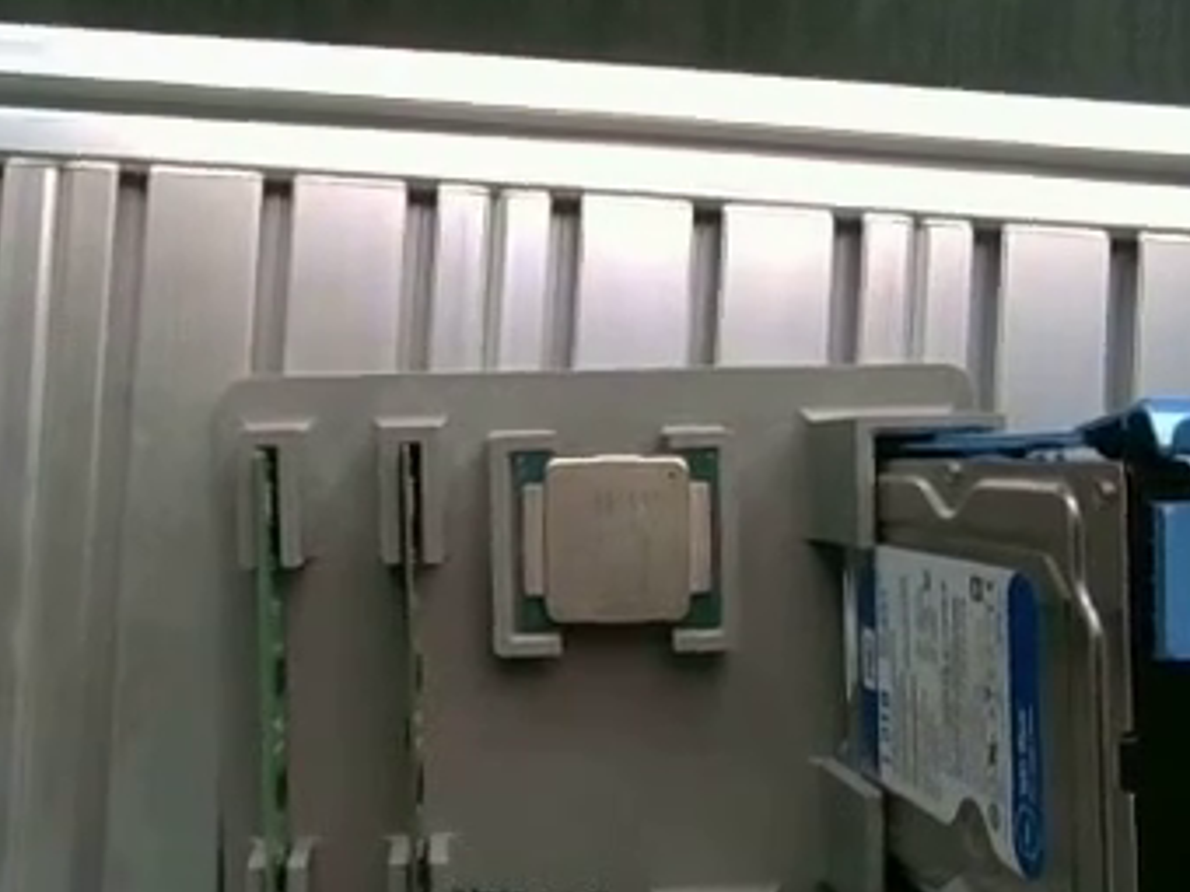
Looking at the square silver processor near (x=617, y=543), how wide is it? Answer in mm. approx. 44 millimeters
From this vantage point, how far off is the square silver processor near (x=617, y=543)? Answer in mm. approx. 359 millimeters
